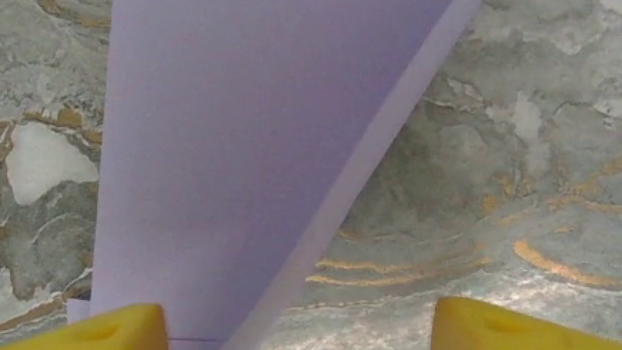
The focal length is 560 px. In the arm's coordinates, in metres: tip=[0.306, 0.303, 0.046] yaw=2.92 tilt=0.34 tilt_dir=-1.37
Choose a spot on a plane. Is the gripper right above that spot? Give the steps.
Plane: pixel (267, 90)
Going straight down, the gripper lands at: (320, 261)
Offset right in the picture ≈ -0.011 m
Offset up in the picture ≈ 0.038 m
Picture right, in the arm's axes = (cos(yaw), sin(yaw)) = (cos(2.92), sin(2.92)) = (-0.976, 0.220)
Picture up, in the arm's axes = (-sin(yaw), cos(yaw)) = (-0.220, -0.976)
Move = offset right * picture right + offset up * picture up = -0.011 * (-0.976, 0.220) + 0.038 * (-0.220, -0.976) = (0.002, -0.040) m
Goal = tip + move = (0.306, 0.303) + (0.002, -0.040) = (0.308, 0.263) m
Length of the move = sqrt(0.002^2 + (-0.040)^2) = 0.040 m
Lined up (within 0.02 m)? 0.040 >= 0.02, so no
